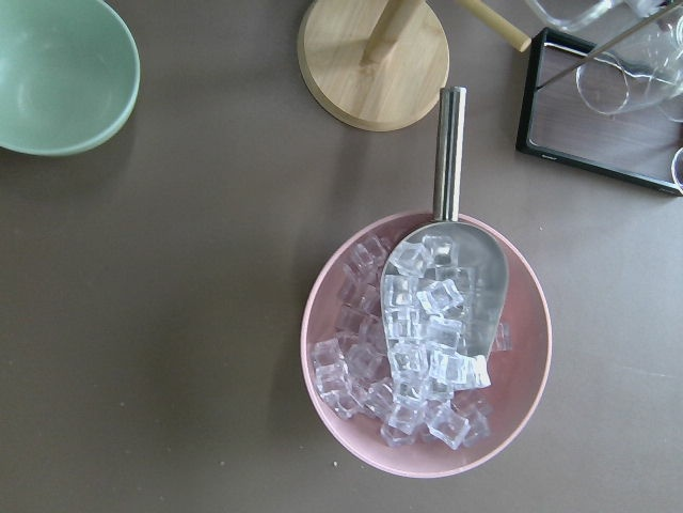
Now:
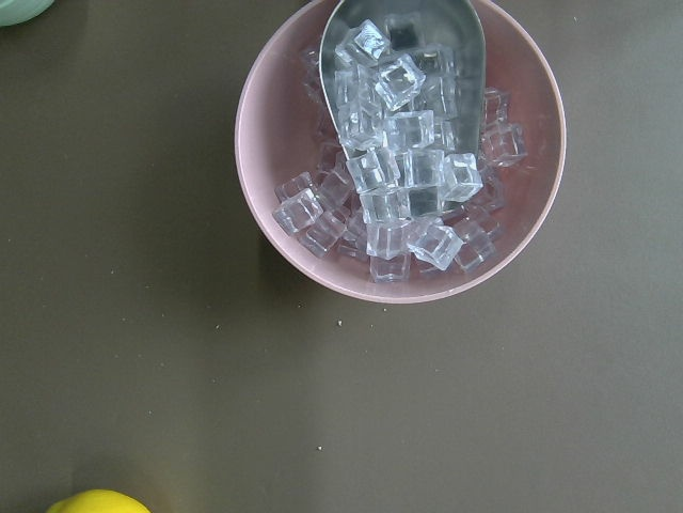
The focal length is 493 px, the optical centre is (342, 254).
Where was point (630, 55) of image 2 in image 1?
[574, 263]
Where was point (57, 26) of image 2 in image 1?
[98, 152]
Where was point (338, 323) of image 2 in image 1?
[334, 464]
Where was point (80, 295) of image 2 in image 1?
[83, 423]
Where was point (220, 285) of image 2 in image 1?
[230, 423]
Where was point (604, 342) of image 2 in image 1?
[539, 489]
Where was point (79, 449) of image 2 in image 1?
out of view
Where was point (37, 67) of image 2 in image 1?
[71, 189]
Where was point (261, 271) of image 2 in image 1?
[271, 412]
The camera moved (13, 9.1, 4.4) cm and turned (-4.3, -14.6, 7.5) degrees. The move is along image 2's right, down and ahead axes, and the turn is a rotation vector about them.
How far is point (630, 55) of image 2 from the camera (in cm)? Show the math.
Same point in image 1: (574, 263)
Lens distortion: small
Corrected for the turn = (574, 263) rotated by (4.3, 14.6, -7.5) degrees = (750, 179)
Parallax in y = 179 - 55 = 124 px
Pixels from centre = 179 - 254 = -75 px
Depth = (focal length × move down - pixels from centre × move ahead) / parallax = (493 × 9.1 - (-75) × 4.4) / 124 = (4486.3 - (-330)) / 124 = 4816.3 / 124 = 38.8 cm
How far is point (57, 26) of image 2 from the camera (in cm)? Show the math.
Same point in image 1: (98, 152)
Lens distortion: small
Corrected for the turn = (98, 152) rotated by (4.3, 14.6, -7.5) degrees = (225, 146)
Parallax in x = 225 - 57 = 168 px
Pixels from centre = 225 - 342 = -117 px
Depth = (focal length × move right - pixels from centre × move ahead) / parallax = (493 × 13 - (-117) × 4.4) / 168 = (6409 - (-514.8)) / 168 = 6923.8 / 168 = 41.2 cm
